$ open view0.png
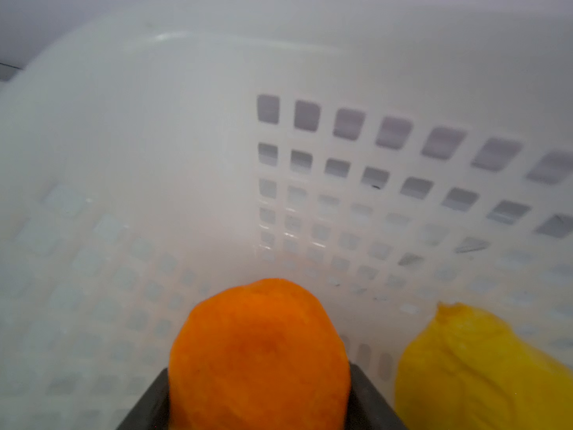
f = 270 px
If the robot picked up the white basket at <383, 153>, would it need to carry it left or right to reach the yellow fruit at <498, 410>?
right
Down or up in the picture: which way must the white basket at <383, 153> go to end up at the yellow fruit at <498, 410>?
down
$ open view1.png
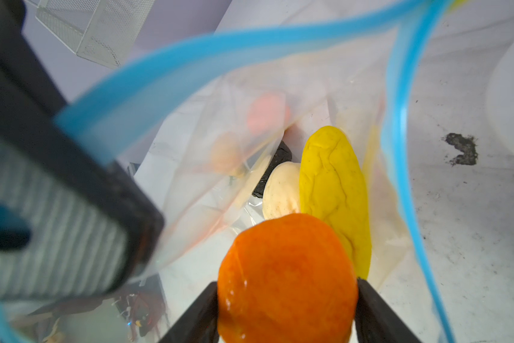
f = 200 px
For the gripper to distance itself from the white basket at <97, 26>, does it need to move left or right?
right
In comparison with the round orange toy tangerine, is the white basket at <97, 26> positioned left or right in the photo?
left
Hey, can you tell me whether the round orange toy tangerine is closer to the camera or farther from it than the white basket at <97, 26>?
closer
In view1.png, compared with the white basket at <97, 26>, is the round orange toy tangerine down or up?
down
